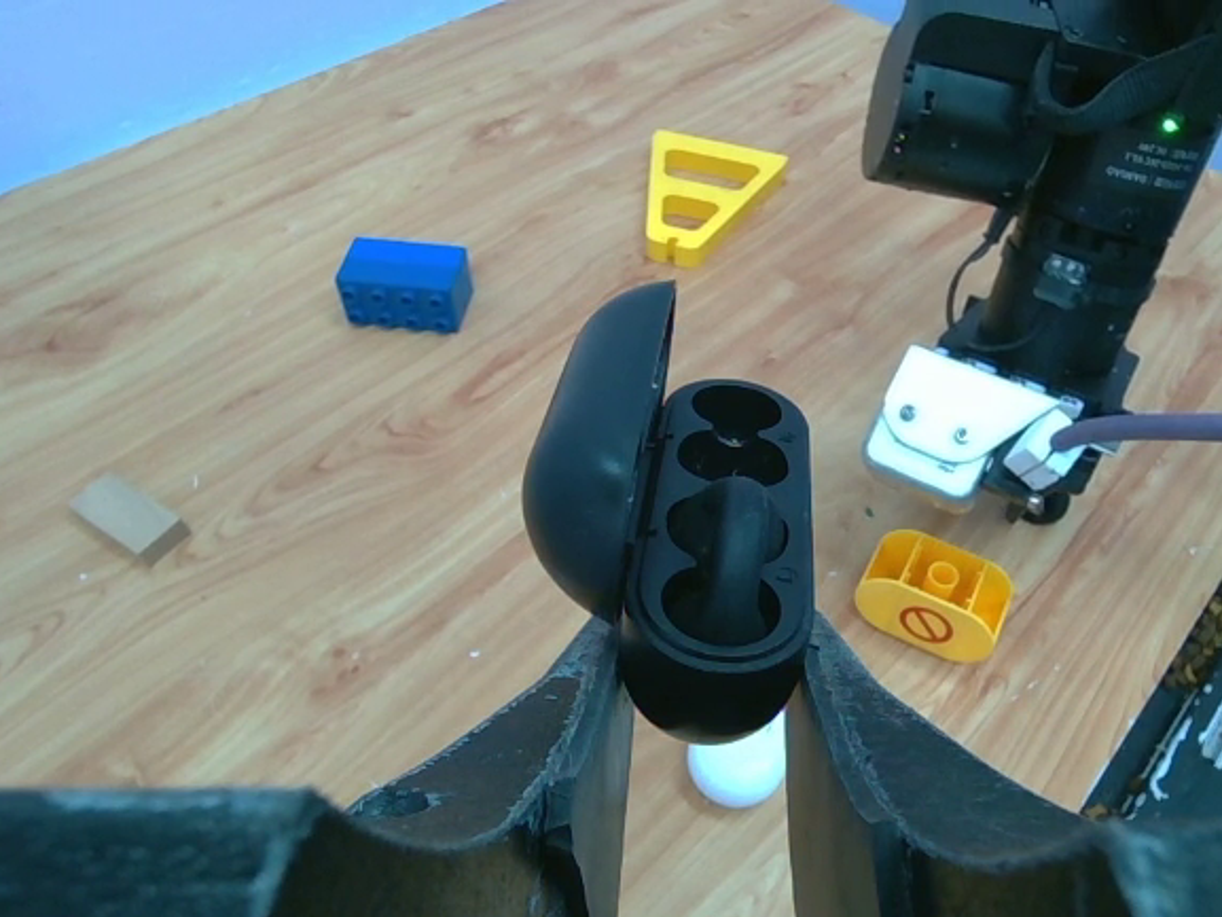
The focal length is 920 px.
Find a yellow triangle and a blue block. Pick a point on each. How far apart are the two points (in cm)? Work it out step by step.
Yellow triangle: at (708, 185), depth ≈ 60.0 cm
Blue block: at (405, 282), depth ≈ 49.6 cm
Difference in the image plane ≈ 18.7 cm
Depth difference = 60.0 − 49.6 = 10.4 cm
Straight-line distance = √(difference in the image plane² + depth difference²) = √(18.7² + 10.4²) = 21.4 cm
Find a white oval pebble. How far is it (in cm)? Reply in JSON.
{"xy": [740, 767], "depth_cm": 35.4}
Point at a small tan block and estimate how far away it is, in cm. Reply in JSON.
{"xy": [128, 515], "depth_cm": 41.6}
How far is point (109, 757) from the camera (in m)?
0.360
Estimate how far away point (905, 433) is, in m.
0.309
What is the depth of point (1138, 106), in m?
0.291
